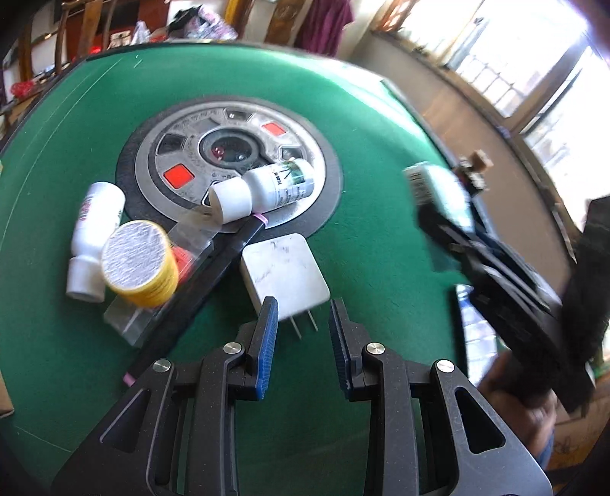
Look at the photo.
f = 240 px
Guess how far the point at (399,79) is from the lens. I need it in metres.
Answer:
1.160 metres
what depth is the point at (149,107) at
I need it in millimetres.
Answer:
209 millimetres
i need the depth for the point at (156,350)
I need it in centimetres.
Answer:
11.0 centimetres
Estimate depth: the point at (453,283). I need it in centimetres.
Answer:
23.6 centimetres
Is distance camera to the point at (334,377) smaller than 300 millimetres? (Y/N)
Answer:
Y
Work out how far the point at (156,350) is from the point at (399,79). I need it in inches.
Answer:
68.5 inches
